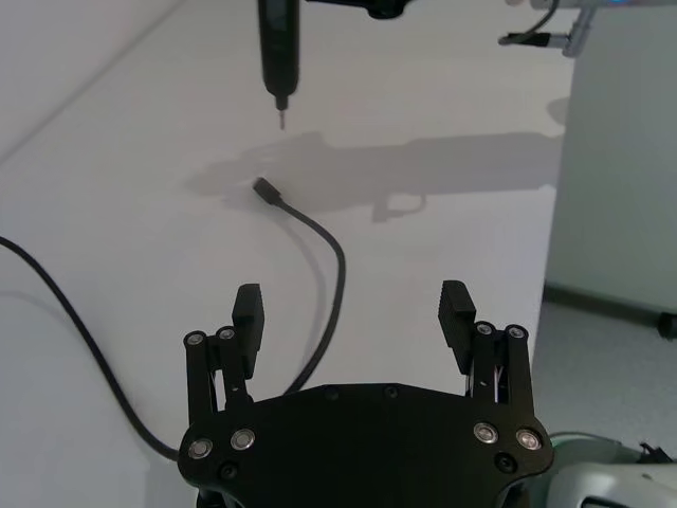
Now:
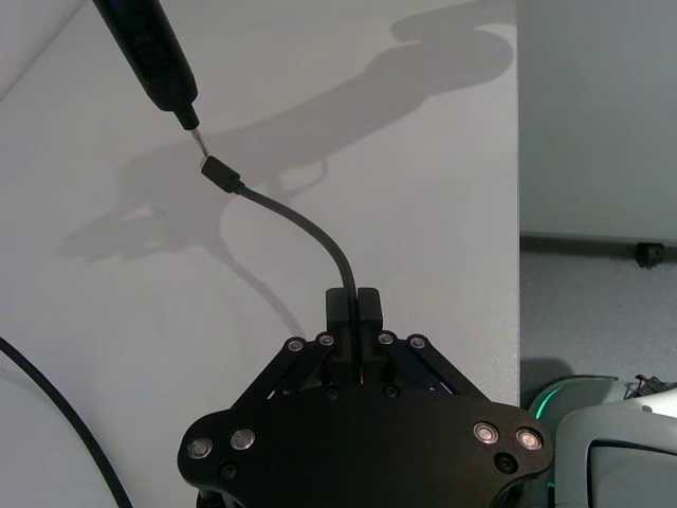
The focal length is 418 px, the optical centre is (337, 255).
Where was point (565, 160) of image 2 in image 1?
[600, 218]
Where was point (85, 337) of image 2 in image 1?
[150, 297]
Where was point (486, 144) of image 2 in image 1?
[528, 190]
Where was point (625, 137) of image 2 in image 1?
[665, 205]
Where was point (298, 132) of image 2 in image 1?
[359, 152]
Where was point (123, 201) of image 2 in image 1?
[195, 186]
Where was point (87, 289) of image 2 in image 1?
[156, 257]
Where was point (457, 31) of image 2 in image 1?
[517, 83]
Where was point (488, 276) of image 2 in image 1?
[513, 307]
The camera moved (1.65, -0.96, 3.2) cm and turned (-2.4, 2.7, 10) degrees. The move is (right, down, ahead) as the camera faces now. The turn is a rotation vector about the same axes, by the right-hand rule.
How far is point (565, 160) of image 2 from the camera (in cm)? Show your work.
In image 1: (600, 218)
Lens distortion: small
With the camera's turn undone = (600, 218) rotated by (2.4, -2.7, -10) degrees = (563, 159)
Shift in x = 563 - 565 = -2 px, too small to triangulate
Estimated depth ≈ 92.6 cm
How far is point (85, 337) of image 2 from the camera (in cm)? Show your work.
In image 1: (150, 297)
Lens distortion: small
With the camera's turn undone = (150, 297) rotated by (2.4, -2.7, -10) degrees = (136, 314)
Shift in x = 136 - 85 = 51 px
Pixels from centre = 136 - 337 = -201 px
Depth = (focal length × move right - pixels from centre × move ahead) / shift = (418 × 1.65 - (-201) × 3.2) / 51 = (689.7 - (-643.2)) / 51 = 1332.9 / 51 = 26.1 cm
